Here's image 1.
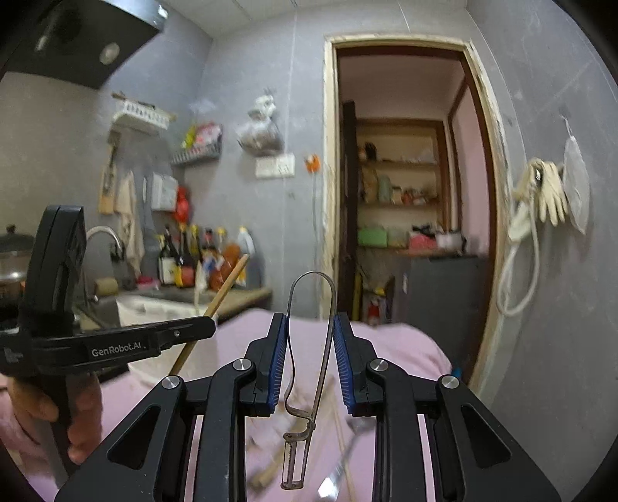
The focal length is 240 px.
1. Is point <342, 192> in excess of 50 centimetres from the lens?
yes
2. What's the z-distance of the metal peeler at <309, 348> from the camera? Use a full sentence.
The metal peeler at <309, 348> sits 45.4 centimetres from the camera.
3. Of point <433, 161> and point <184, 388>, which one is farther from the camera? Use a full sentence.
Between point <433, 161> and point <184, 388>, the one that lies farther from the camera is point <433, 161>.
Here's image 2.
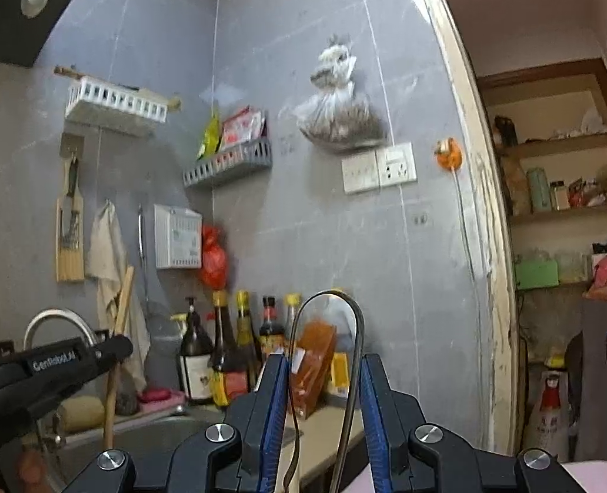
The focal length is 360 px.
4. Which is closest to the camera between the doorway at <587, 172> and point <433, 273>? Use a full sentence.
In the depth comparison of the doorway at <587, 172> and point <433, 273>, the closer one is point <433, 273>.
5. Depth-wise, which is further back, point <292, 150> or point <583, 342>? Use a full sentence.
Between point <292, 150> and point <583, 342>, the greater distance from the camera belongs to point <583, 342>.
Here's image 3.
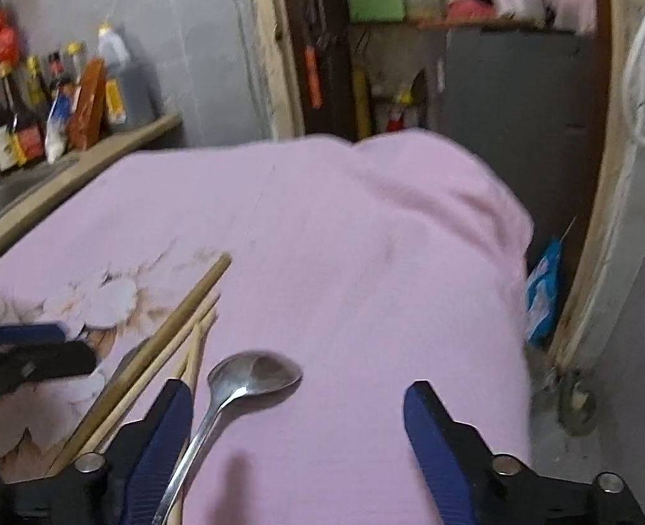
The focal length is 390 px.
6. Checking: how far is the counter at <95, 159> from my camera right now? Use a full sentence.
Along the camera's viewing axis, the counter at <95, 159> is 58.8 centimetres out.
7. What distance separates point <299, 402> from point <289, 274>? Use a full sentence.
The distance from point <299, 402> to point <289, 274> is 9.8 centimetres.
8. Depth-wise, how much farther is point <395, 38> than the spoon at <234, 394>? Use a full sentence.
Relative to the spoon at <234, 394>, point <395, 38> is further back by 154.3 centimetres.
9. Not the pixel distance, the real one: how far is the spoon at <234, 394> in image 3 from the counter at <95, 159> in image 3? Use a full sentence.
The 3D distance between the spoon at <234, 394> in image 3 and the counter at <95, 159> in image 3 comes to 60.8 centimetres.
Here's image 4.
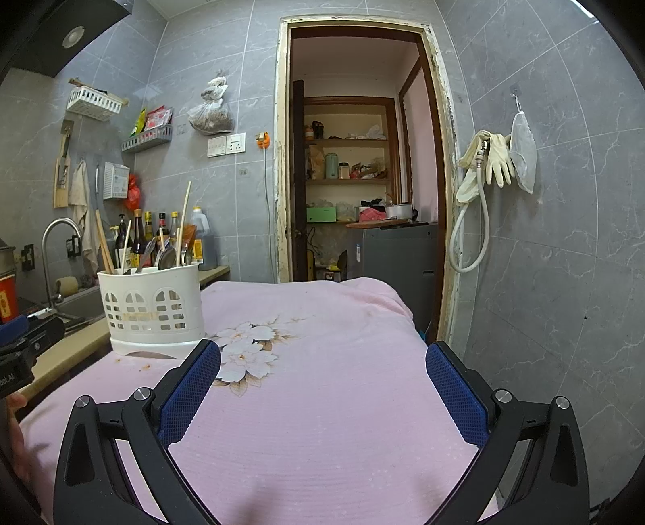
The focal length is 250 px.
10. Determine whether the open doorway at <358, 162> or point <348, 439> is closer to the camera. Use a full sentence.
Comparing how far the open doorway at <358, 162> and point <348, 439> are from the camera, the nearer is point <348, 439>.
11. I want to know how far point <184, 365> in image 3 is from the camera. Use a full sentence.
Relative to the camera, point <184, 365> in image 3 sits at a depth of 19.0 centimetres.
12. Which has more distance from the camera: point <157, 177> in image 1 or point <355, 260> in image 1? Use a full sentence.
Comparing point <157, 177> in image 1 and point <355, 260> in image 1, the more distant object is point <355, 260> in image 1.
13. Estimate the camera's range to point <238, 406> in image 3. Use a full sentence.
Relative to the camera, point <238, 406> in image 3 sits at a depth of 16.6 centimetres.
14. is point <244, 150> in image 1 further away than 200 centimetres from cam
no
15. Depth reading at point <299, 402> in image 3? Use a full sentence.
The estimated depth of point <299, 402> in image 3 from the camera is 16.6 centimetres.
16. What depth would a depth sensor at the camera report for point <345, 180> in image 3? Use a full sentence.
Judging by eye, point <345, 180> in image 3 is 33.5 centimetres from the camera.
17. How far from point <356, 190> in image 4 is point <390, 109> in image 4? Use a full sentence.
The distance separating point <390, 109> in image 4 and point <356, 190> in image 4 is roughly 86.7 centimetres.
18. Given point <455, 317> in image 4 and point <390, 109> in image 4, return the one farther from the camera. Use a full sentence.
Ranking point <455, 317> in image 4 and point <390, 109> in image 4 by depth, the farther comes out as point <390, 109> in image 4.
